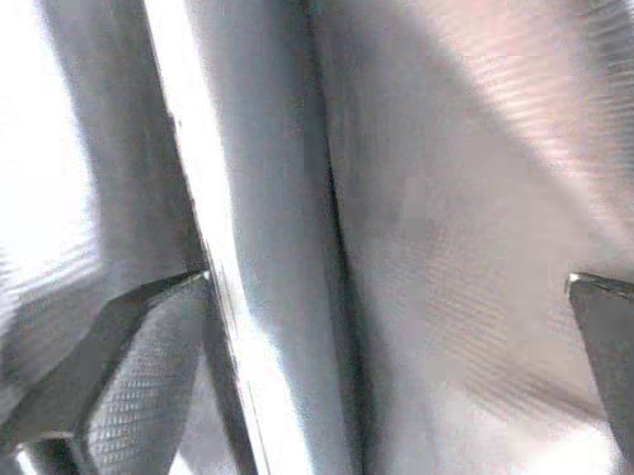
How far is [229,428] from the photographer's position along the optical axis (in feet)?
0.401

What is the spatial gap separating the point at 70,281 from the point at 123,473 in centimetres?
3.9

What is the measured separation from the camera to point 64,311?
0.092 metres

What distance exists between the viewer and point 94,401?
0.064m

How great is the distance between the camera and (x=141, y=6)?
0.296ft

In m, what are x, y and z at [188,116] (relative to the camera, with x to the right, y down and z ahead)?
(-0.025, -0.024, 0.099)

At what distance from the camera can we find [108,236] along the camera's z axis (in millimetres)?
98

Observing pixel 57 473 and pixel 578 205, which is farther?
pixel 578 205

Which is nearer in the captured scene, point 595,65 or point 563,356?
point 595,65

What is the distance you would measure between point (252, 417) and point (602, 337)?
0.268 ft

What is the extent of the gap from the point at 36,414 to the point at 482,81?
0.290 ft

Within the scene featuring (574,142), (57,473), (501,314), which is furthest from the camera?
(501,314)

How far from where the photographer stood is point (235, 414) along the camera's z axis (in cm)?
12.3

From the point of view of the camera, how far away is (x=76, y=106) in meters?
0.090

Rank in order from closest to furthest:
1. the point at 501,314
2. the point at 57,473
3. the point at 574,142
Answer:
the point at 57,473 → the point at 574,142 → the point at 501,314

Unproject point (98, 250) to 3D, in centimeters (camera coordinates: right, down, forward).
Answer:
(-4.1, 0.3, 9.7)

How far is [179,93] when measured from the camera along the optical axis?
0.321 ft

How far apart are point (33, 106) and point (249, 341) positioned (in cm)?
6.6

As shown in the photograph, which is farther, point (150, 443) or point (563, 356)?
point (563, 356)

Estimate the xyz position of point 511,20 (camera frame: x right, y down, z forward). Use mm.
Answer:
(32, -35, 80)

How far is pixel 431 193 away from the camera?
5.08 inches

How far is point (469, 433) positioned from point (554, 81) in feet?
0.322

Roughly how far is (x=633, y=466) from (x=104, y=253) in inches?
3.97
